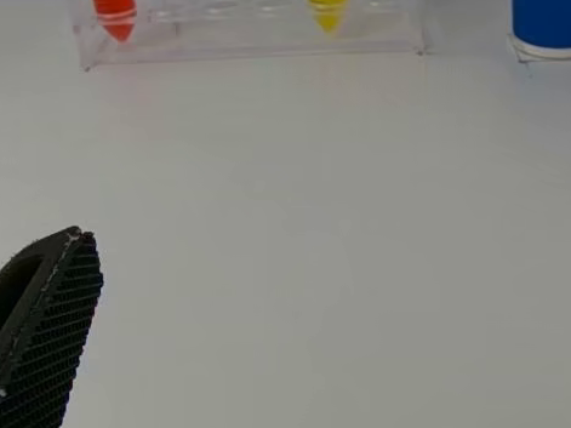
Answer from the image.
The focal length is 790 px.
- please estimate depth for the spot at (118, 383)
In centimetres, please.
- Roughly 30.2 centimetres.
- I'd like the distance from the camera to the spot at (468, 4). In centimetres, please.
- Around 61.8 centimetres.
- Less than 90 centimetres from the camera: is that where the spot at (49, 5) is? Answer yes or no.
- Yes
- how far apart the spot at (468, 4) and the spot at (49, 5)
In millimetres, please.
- Approximately 343 millimetres.
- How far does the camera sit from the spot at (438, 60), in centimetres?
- Maybe 53.4 centimetres.
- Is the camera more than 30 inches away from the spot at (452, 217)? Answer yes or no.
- No
